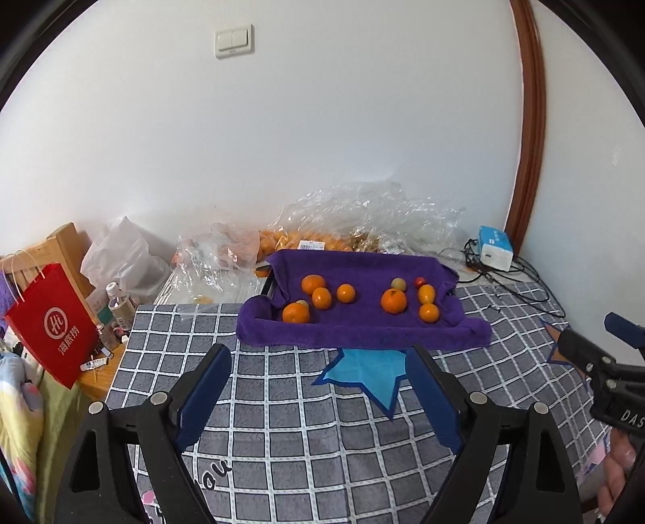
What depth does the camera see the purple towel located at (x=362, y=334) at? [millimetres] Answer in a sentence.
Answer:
It's 328 mm away.
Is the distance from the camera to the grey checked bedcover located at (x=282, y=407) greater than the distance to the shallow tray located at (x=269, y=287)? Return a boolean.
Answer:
False
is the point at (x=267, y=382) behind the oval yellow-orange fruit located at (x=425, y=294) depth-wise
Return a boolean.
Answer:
False
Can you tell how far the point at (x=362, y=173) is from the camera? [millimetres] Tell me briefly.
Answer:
Estimated at 546 mm.
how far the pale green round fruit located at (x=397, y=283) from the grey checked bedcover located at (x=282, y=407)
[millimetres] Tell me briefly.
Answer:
Somewhere around 284 mm.
